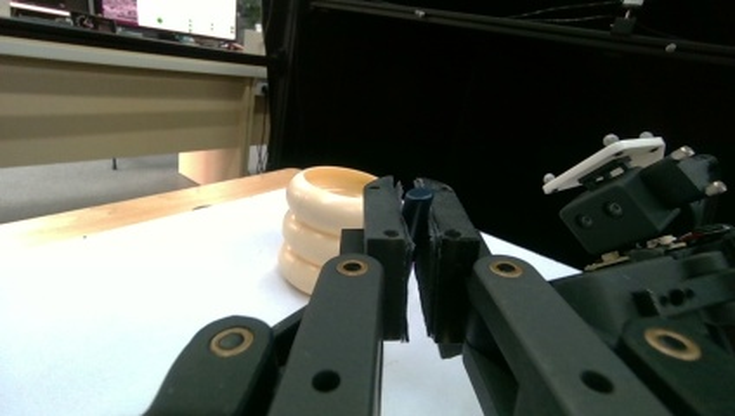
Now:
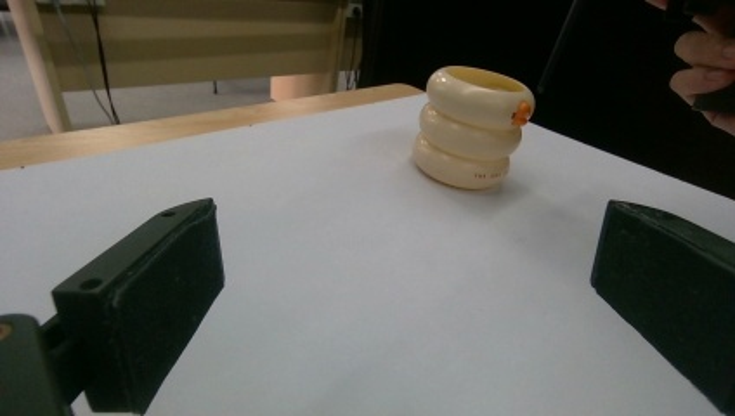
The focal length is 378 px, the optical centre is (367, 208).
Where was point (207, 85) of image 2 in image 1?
[103, 162]
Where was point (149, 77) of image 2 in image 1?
[21, 156]
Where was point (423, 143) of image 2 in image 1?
[287, 252]
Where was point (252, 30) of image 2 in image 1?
[151, 107]
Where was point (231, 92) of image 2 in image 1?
[133, 167]
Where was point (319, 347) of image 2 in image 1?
out of view
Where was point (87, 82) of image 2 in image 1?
out of view
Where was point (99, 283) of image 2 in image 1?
on the gripper
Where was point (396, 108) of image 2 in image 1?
[276, 200]
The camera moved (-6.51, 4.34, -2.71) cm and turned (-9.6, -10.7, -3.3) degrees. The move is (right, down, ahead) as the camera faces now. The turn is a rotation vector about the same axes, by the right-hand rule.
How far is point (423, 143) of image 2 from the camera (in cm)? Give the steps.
Same point in image 1: (287, 252)
Lens distortion: small
With the camera's turn undone = (287, 252) rotated by (9.6, 10.7, 3.3) degrees = (359, 185)
Parallax in x = 359 - 423 = -64 px
Pixels from centre = 359 - 367 = -8 px
Depth = (focal length * move right - pixels from centre * move ahead) / parallax = (378 * (-6.51) - (-8) * (-2.71)) / (-64) = (-2460.78 - 21.68) / (-64) = -2482.46 / (-64) = 38.8 cm
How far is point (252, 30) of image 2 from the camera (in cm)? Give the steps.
Same point in image 1: (151, 107)
Lens distortion: small
With the camera's turn undone = (151, 107) rotated by (9.6, 10.7, 3.3) degrees = (234, 37)
Parallax in x = 234 - 252 = -18 px
Pixels from centre = 234 - 367 = -133 px
Depth = (focal length * move right - pixels from centre * move ahead) / parallax = (378 * (-6.51) - (-133) * (-2.71)) / (-18) = (-2460.78 - 360.43) / (-18) = -2821.21 / (-18) = 156.7 cm
